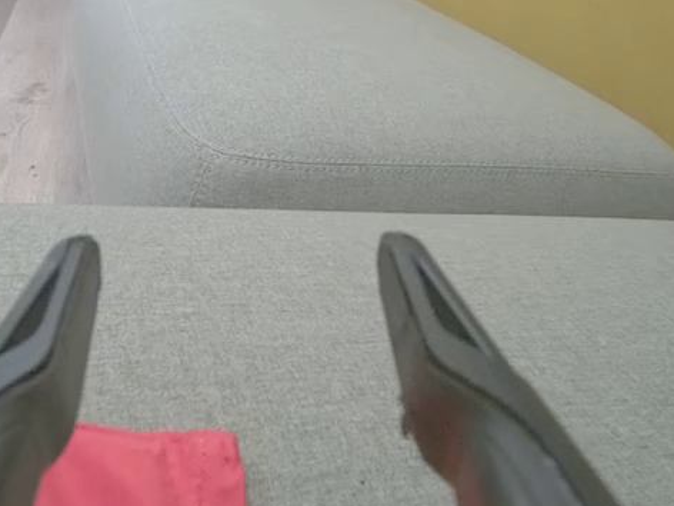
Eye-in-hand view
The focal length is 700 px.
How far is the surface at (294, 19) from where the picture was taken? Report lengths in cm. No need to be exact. 80
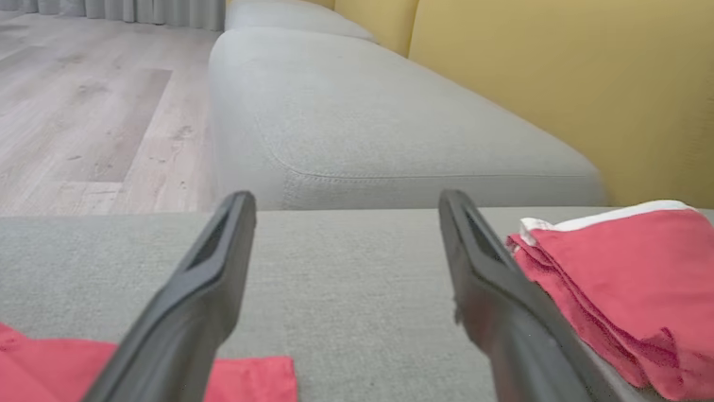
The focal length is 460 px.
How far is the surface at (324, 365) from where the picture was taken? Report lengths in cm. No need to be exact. 24
